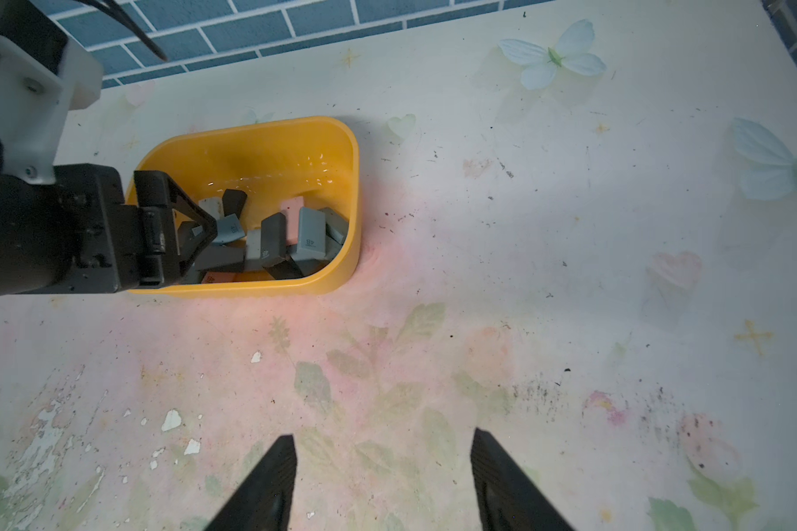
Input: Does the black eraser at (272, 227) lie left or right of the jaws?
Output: Left
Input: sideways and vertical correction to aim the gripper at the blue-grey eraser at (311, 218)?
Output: 2.5 in to the left, 0.2 in up
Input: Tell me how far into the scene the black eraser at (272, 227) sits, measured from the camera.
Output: About 11.2 in
